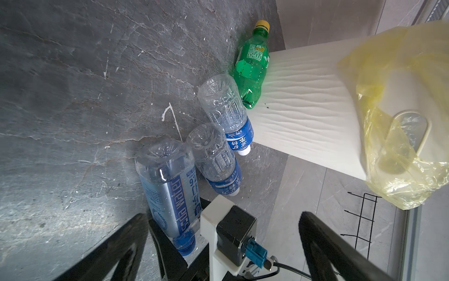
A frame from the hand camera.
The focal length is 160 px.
What forward advance puts the fingertips level with the yellow cap at pixel column 262, row 24 in centimetres?
29.9
What forward advance puts the fingertips level with the yellow bag at pixel column 404, row 179 in centimetres?
9.1
What forward advance puts the fingertips level with the green bottle at pixel column 253, row 59 in centimetres?
24.1
am i left of the yellow bag at pixel column 404, row 179
Answer yes or no.
yes
